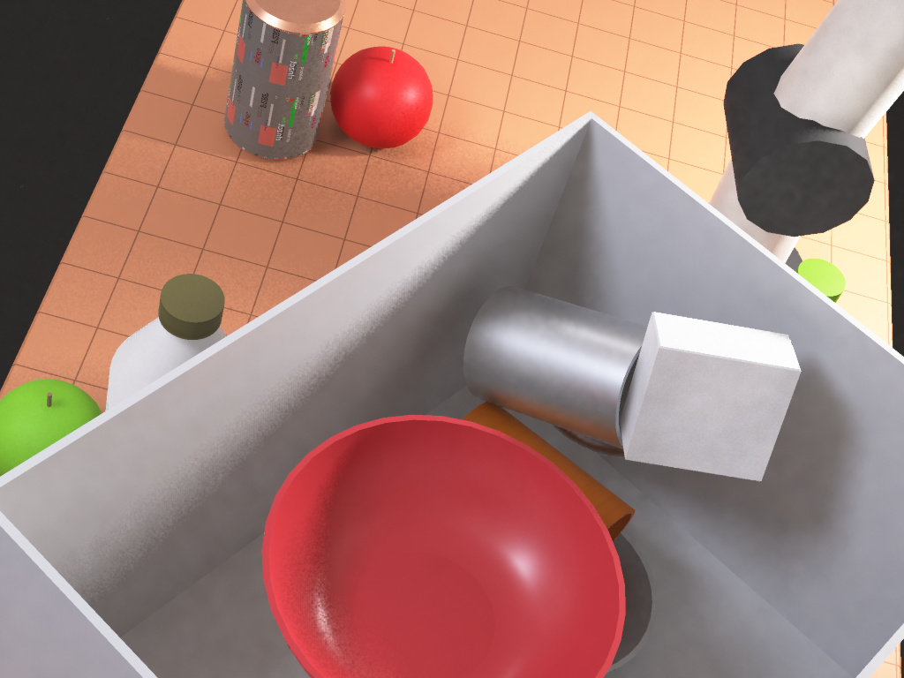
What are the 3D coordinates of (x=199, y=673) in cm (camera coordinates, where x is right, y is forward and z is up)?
(-13.4, 84.2, -17.7)

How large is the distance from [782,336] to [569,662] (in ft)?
0.671

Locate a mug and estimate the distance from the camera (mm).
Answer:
(554, 364), 830 mm

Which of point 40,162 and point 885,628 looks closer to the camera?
point 885,628

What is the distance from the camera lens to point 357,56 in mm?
1098

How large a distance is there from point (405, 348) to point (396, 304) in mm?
58

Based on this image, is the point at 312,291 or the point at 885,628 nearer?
the point at 312,291

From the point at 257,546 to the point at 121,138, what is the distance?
1.093ft

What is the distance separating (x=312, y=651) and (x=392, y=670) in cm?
4.2

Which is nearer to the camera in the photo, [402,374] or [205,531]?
[205,531]

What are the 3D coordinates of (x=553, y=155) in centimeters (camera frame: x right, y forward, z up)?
(5.5, 85.6, 9.9)

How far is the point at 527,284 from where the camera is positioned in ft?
3.162

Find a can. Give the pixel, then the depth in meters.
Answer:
[282,75], 1.035 meters

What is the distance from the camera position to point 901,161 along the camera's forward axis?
2673mm

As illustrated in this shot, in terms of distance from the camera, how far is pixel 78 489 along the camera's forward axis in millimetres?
690

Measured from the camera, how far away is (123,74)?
2.388 metres

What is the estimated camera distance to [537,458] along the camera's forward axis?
0.759 m

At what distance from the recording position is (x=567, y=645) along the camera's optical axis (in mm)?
731

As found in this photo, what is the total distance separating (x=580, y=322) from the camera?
0.837 meters
